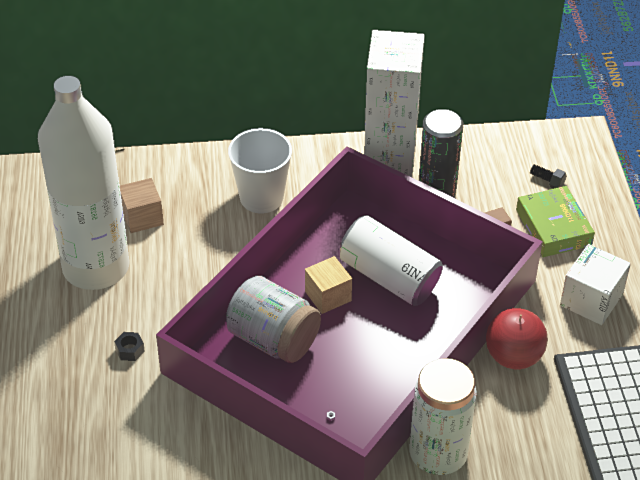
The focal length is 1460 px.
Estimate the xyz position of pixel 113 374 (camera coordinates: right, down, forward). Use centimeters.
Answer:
(-25.3, 16.5, 179.0)

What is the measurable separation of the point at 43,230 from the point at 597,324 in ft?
2.421

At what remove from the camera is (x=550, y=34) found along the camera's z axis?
238.4 centimetres

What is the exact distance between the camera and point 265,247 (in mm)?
1868

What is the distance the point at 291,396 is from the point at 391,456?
0.147 metres

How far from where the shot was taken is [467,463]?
1.705 meters

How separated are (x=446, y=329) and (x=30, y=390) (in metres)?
0.519

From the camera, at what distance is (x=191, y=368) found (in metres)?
1.736

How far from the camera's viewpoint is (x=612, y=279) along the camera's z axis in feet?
5.973

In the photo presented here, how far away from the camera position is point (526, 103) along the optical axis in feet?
8.175

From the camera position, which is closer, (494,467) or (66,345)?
(494,467)

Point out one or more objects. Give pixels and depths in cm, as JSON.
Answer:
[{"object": "nut", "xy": [128, 340], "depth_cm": 181.6}, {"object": "box", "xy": [393, 98], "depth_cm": 189.4}]

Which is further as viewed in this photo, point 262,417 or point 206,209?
point 206,209

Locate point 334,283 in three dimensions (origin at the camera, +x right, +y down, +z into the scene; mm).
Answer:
(18, 54, 1831)

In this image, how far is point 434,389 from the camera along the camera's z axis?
160.2 cm

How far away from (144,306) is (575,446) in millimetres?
567

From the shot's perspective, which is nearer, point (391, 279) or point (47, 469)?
point (47, 469)

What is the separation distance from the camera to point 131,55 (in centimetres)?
232.7
